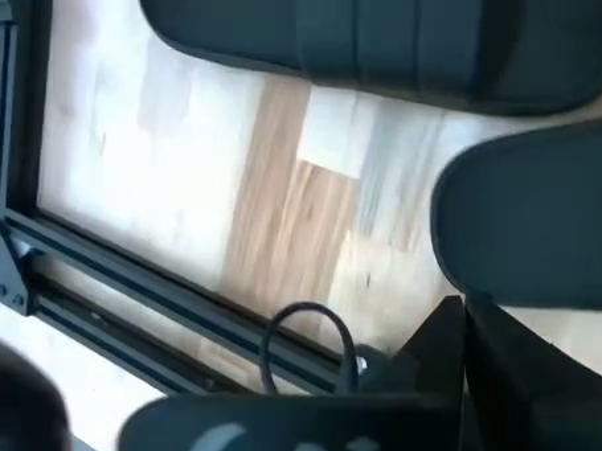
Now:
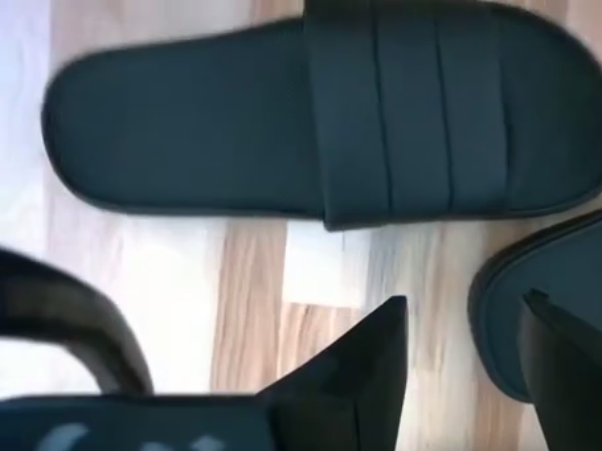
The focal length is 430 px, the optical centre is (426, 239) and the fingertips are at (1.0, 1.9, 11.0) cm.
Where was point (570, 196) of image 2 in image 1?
[559, 93]
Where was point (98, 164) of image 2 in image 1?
[166, 2]
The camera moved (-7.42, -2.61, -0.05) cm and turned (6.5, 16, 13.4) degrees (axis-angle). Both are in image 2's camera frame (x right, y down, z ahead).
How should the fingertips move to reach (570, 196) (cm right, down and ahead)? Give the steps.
Match in image 1: (559, 93)
Lens distortion: small
Without the rotation = (559, 93) rotated by (-6.5, -16, -13.4) degrees = (405, 138)
Parallax in x = 405 - 570 = -165 px
Pixels from centre = 405 - 426 = -21 px
Depth = (focal length × move right - pixels from centre × move ahead) / parallax = (430 × (-7.42) - (-21) × (-0.05)) / (-165) = (-3190.6 - 1.05) / (-165) = -3191.65 / (-165) = 19.3 cm
Right of the camera = (x - centre x) × depth / focal length = (570 - 426) × 19.3 / 430 = 6.5 cm
Down from the camera = (y - centre y) × depth / focal length = (196 - 239) × 19.3 / 430 = -1.9 cm
From the fingertips = (right, down, depth) - fingertips = (6.5, -1.9, 19.3) - (1.0, 1.9, 11.0) = (5.5, -3.8, 8.3) cm
Between the fingers? no
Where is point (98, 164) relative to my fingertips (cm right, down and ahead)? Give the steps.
Match in image 1: (166, 2)
Lens distortion: small
Without the rotation = (166, 2) rotated by (-6.5, -16, -13.4) degrees = (-73, 103)
Parallax in x = -73 - 98 = -171 px
Pixels from centre = -73 - 426 = -499 px
Depth = (focal length × move right - pixels from centre × move ahead) / parallax = (430 × (-7.42) - (-499) × (-0.05)) / (-171) = (-3190.6 - 24.95) / (-171) = -3215.55 / (-171) = 18.8 cm
Right of the camera ≈ -14.6 cm
Down from the camera ≈ -3.3 cm
From the fingertips = (right, down, depth) - fingertips = (-14.6, -3.3, 18.8) - (1.0, 1.9, 11.0) = (-15.6, -5.2, 7.8) cm
Between the fingers? no
